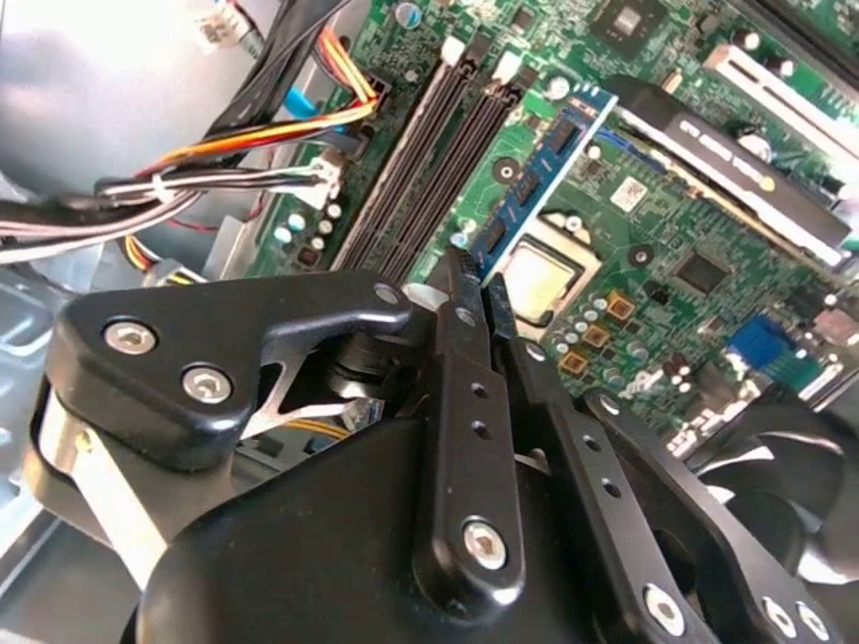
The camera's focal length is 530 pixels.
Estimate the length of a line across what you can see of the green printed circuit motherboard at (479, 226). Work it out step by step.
Physical size ~ 23.1 cm
Edge pixels: (263, 226), (848, 226)
Size in the image = 848 - 263 = 585 px
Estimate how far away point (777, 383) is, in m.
0.215
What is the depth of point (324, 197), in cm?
22.1
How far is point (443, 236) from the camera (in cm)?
25.0
